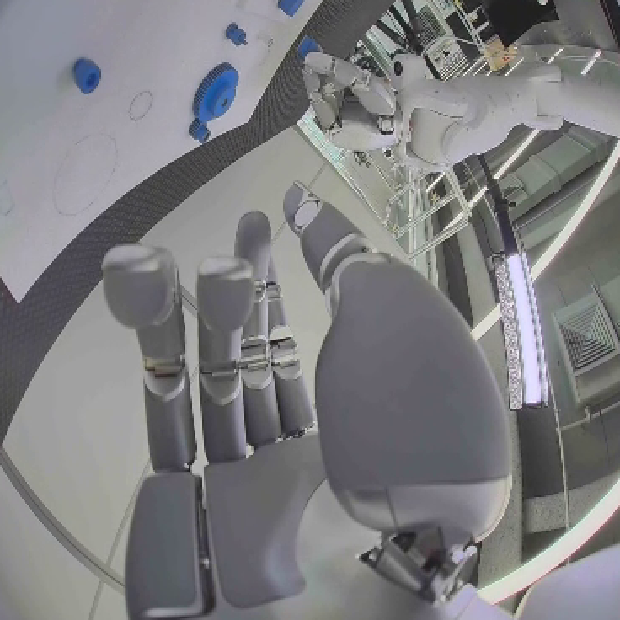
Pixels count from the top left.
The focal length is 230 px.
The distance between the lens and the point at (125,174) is 17 centimeters.
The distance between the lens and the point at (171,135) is 20 centimeters.
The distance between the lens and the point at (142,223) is 29 centimeters.
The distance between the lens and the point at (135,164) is 18 centimeters.
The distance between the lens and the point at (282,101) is 45 centimeters.
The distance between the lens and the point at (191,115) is 21 centimeters.
